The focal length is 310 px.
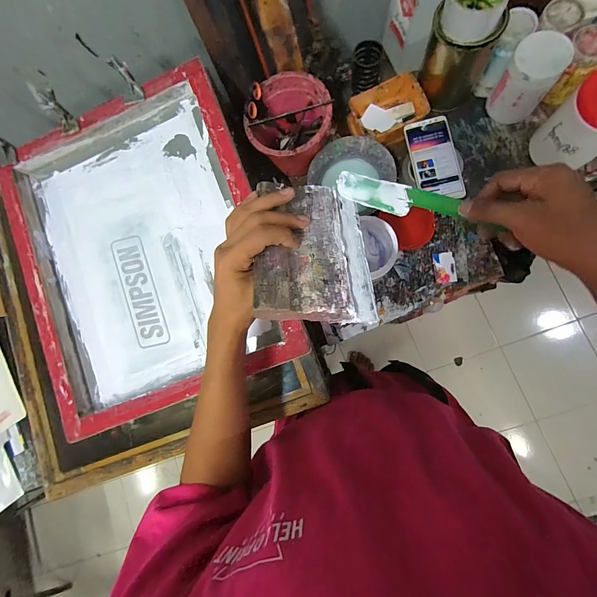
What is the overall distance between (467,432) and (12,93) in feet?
2.90

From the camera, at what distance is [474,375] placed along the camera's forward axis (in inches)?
49.89

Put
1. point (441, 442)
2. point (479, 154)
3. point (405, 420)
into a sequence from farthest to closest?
point (479, 154) → point (405, 420) → point (441, 442)

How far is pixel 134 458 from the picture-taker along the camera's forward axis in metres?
0.48

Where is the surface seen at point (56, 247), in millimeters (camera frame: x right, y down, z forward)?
(-431, -90, 530)

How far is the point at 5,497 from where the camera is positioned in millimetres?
677

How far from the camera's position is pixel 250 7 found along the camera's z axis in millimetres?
521

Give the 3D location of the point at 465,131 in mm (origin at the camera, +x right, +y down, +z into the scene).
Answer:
(328, -329, 609)

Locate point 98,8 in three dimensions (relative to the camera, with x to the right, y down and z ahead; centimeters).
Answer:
(-32.7, -47.2, 48.3)

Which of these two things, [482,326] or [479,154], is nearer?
[479,154]

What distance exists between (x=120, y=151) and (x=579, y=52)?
77.4 cm

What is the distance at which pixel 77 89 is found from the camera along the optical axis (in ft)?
1.88

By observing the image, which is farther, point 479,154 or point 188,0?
point 479,154

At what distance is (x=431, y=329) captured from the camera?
1298 millimetres

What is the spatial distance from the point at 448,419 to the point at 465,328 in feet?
3.73

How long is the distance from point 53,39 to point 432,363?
4.697 ft

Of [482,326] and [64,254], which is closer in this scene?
[64,254]

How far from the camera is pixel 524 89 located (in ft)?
1.68

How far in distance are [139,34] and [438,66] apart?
1.771 ft

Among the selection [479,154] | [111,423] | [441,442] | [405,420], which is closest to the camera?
[441,442]

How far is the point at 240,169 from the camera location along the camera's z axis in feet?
1.53

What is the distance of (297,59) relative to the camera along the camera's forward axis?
57.6 cm

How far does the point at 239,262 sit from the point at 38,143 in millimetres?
525
